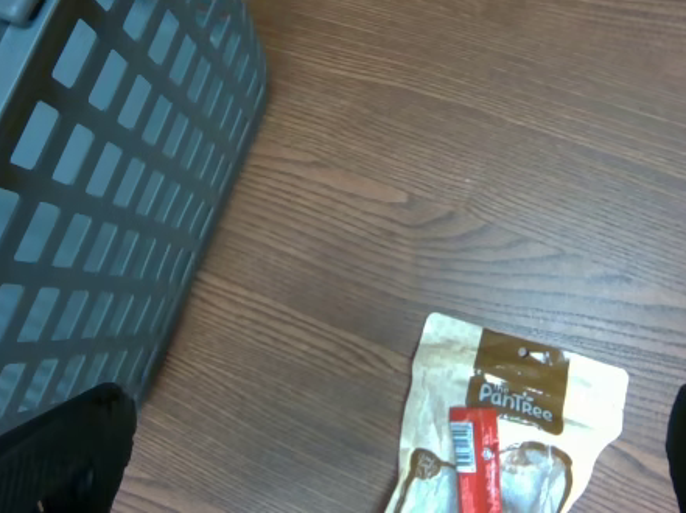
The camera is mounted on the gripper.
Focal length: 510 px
Should a rope on the snack bag near (512, 411) be pulled rightwards to centre it in the frame?

no

Does the snack bag near (512, 411) fall inside the left half of the frame?

no

